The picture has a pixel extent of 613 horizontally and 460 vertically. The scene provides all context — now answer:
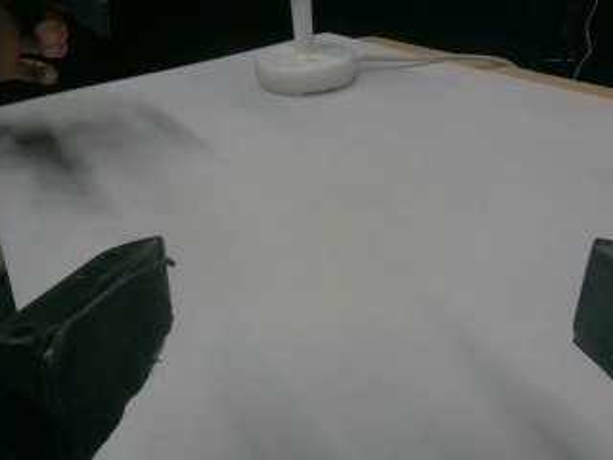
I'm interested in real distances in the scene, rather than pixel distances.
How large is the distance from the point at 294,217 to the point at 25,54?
0.870 feet

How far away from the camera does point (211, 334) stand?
0.650 feet

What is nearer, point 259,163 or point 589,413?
point 589,413

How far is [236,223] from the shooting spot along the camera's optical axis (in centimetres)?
27.0

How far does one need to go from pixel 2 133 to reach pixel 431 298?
1.471 ft

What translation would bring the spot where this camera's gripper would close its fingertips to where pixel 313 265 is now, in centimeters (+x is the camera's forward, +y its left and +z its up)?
(11.9, 1.1, -1.3)

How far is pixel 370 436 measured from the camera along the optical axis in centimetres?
15.2

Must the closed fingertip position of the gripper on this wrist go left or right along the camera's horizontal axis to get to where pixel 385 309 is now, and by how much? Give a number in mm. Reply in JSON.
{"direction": "right", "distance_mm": 24}

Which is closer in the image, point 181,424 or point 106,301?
point 106,301

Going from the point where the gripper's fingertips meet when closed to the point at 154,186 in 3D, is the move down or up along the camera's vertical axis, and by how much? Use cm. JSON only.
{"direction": "up", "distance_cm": 3.9}

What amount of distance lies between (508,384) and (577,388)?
0.026 m

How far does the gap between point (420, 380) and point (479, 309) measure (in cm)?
5.1

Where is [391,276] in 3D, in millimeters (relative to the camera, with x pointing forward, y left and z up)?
(218, -45, -25)

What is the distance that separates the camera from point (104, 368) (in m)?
0.067

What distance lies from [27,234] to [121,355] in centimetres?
25.7

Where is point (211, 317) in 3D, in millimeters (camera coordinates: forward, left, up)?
(207, 46, -43)

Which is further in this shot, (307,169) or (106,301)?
(307,169)

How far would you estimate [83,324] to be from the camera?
62mm

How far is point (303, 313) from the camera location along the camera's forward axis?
204 millimetres

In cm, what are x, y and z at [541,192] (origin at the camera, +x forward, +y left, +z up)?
(26.9, -15.7, 2.5)

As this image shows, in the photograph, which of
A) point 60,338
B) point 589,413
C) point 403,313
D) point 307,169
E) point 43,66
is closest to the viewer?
point 60,338

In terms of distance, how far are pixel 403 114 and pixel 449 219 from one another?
6.82 inches

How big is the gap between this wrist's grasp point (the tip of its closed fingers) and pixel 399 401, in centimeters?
8.2

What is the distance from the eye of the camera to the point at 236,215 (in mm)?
276

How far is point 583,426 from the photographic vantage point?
0.146 m

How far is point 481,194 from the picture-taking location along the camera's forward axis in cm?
27.4

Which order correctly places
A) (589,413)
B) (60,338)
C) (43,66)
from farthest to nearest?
(43,66), (589,413), (60,338)
